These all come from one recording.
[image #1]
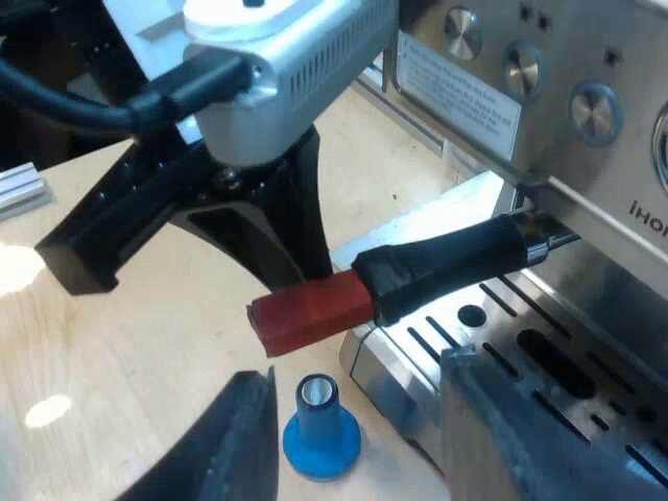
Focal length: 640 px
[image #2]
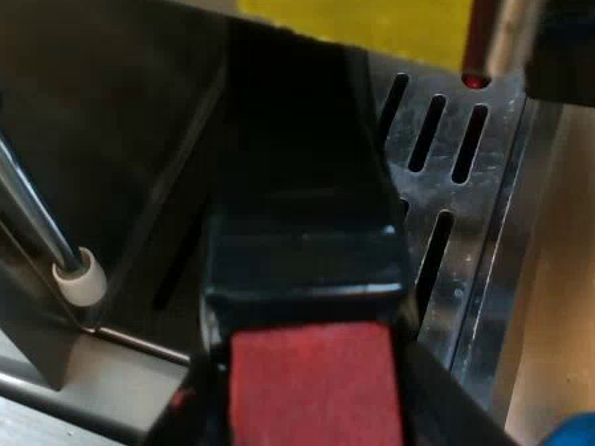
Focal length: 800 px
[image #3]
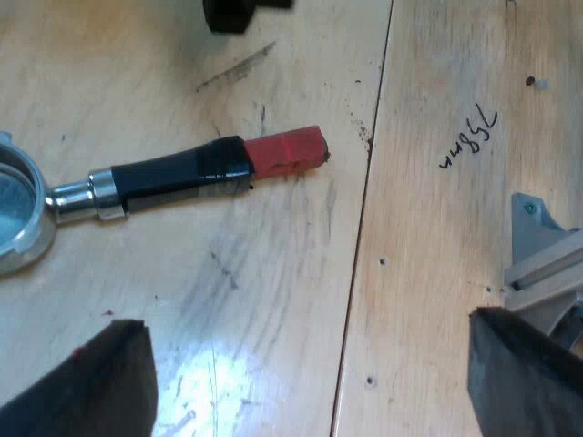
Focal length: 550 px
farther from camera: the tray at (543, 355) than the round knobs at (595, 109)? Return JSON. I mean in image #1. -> {"answer": true}
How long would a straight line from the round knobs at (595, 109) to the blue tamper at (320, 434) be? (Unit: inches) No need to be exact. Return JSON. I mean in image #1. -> {"answer_in": 10}
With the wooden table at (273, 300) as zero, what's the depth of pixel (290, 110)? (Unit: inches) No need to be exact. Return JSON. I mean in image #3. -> {"answer_in": 2}
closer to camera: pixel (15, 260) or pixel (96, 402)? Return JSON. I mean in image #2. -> {"answer": "pixel (15, 260)"}
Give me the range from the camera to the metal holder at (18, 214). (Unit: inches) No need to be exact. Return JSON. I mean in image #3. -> {"answer_in": 10}
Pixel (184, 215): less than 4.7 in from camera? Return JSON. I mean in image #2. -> {"answer": false}
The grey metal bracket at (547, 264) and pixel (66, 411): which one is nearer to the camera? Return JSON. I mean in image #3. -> {"answer": "pixel (66, 411)"}
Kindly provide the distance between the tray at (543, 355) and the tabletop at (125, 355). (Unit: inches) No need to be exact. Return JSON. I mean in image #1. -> {"answer_in": 12}
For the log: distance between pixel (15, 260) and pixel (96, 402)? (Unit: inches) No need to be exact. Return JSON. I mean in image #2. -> {"answer_in": 2}
